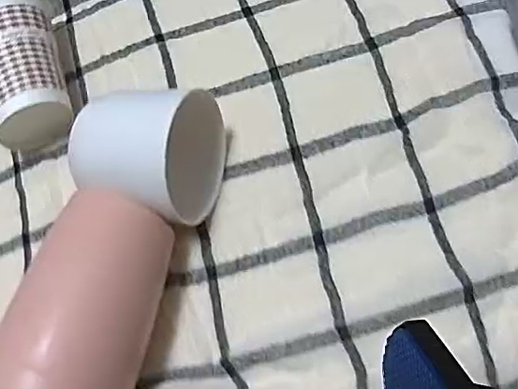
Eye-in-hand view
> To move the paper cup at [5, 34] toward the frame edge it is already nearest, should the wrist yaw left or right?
Right
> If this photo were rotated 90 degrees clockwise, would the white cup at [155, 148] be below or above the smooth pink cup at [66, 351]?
Below
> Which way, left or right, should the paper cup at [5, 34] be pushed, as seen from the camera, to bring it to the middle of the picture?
Right
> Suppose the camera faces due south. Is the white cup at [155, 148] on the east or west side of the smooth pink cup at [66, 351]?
West
